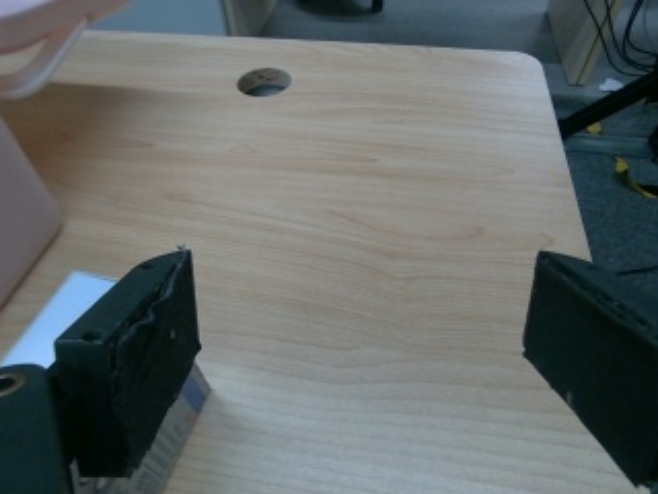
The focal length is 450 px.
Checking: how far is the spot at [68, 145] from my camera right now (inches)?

about 13.9 inches

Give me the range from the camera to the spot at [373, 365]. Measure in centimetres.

about 22.6 centimetres

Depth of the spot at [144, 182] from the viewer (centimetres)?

about 32.2 centimetres

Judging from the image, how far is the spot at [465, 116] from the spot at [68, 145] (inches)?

about 12.7 inches

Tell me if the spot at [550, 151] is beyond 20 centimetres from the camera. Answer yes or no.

yes

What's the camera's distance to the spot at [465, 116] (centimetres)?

about 36.3 centimetres

